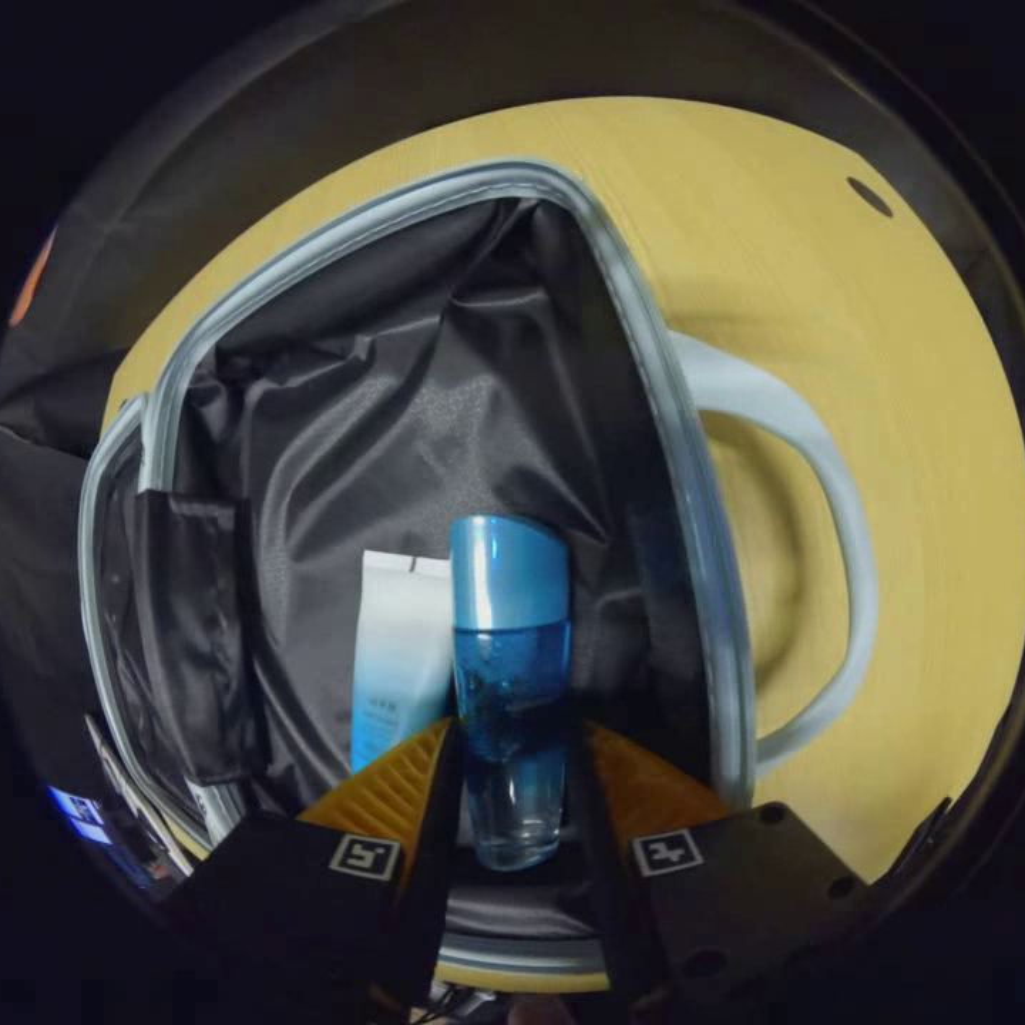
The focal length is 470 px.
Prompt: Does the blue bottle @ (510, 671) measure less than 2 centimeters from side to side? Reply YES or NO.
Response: NO

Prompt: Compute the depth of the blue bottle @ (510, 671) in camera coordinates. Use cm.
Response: about 13.0 centimeters

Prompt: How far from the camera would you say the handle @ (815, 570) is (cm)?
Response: about 20.9 centimeters

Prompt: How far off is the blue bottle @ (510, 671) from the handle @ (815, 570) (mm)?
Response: about 183 millimeters

